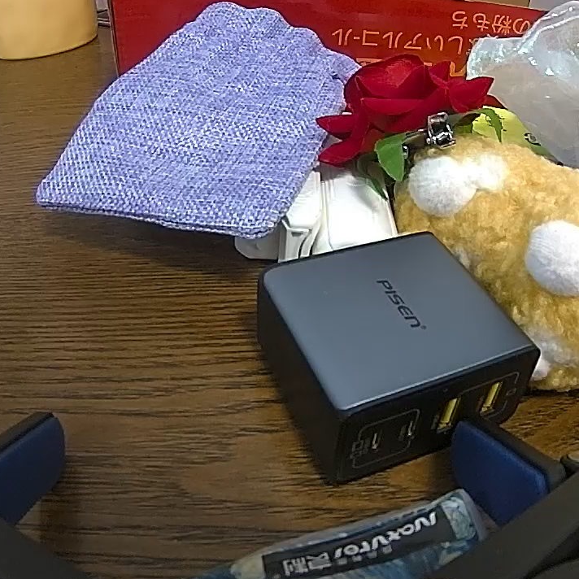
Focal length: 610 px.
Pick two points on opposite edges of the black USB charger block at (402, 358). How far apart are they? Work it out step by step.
True span ≈ 5.9 cm
Edge pixels: (361, 246), (436, 449)
Apparent span = √((436 − 361)² + (449 − 246)²) = 216 px
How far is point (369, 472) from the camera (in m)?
0.15
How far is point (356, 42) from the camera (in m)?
0.30
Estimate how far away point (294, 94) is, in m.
0.23
